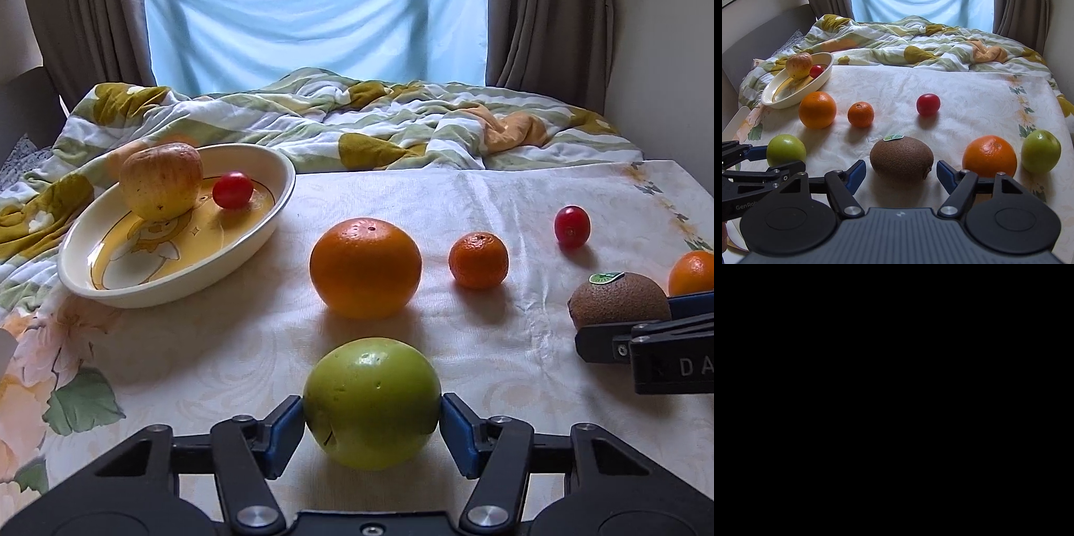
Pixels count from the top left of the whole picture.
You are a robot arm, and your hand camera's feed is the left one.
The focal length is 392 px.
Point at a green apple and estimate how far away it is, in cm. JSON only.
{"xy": [370, 402], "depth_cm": 12.0}
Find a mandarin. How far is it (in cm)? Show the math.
Pixel: (478, 261)
Endpoints: (447, 260), (509, 260)
Apparent span = 509 - 447 = 62 px
True span ≈ 3.6 cm
Depth = focal length * true span / apparent span = 392 * 3.6 / 62 = 22.8 cm
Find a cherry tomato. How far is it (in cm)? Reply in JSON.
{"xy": [233, 190], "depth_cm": 27.2}
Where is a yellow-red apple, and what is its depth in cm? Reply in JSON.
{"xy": [162, 179], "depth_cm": 24.5}
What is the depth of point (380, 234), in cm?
19.3
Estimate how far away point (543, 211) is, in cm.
28.3
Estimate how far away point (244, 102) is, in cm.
80.1
